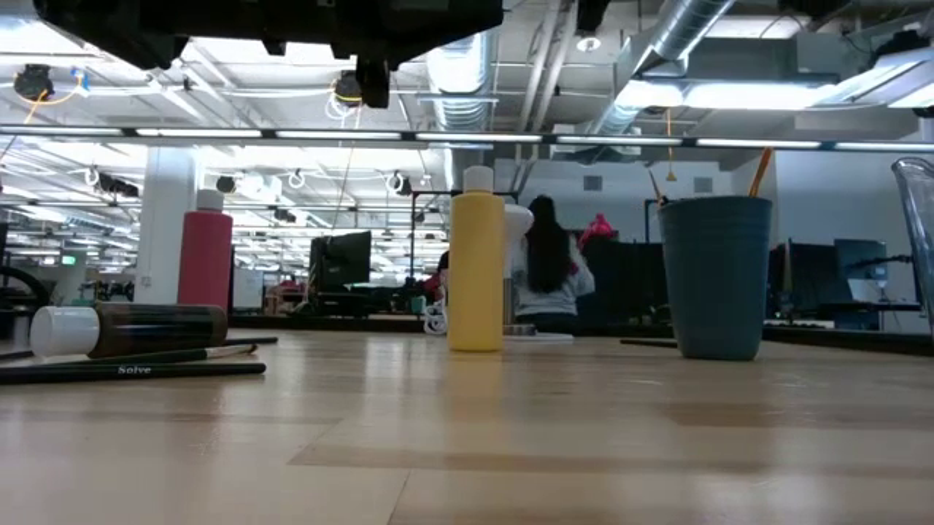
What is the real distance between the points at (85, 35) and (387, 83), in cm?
19.0
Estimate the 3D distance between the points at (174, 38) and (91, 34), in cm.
4.9
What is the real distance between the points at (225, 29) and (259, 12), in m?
0.032
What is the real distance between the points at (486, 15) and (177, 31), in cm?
18.6
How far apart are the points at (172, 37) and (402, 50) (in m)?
0.140
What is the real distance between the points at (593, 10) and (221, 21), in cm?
26.7
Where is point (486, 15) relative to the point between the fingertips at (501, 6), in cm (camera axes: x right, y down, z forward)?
-0.9, 0.7, -0.3
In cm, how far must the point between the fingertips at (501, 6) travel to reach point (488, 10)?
1.4
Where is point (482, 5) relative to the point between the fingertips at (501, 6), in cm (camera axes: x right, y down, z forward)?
-1.2, 0.4, -0.9
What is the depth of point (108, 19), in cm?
28.5
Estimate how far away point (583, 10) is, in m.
0.375
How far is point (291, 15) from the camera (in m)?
0.271
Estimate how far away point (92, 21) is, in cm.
28.2
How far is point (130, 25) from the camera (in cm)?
26.1
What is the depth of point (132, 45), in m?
0.306
